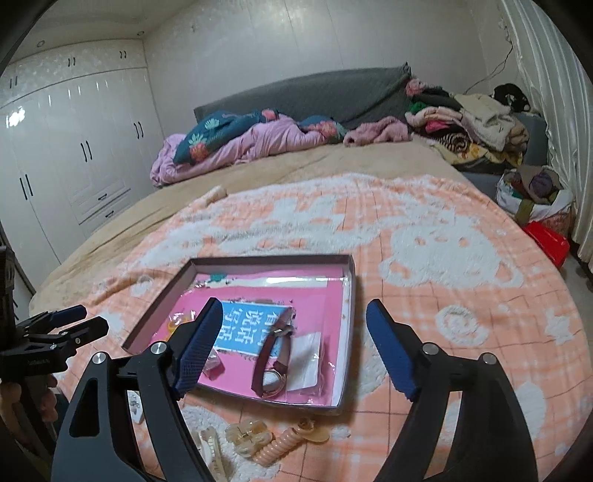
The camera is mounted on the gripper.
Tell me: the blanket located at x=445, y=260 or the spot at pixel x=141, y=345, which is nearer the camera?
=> spot at pixel x=141, y=345
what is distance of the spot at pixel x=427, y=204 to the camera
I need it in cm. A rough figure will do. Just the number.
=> 49
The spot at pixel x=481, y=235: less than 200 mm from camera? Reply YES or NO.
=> NO
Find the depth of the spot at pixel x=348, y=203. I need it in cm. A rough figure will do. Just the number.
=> 58
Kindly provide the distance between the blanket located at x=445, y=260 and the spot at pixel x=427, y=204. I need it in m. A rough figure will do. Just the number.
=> 0.22
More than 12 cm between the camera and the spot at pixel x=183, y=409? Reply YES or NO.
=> YES
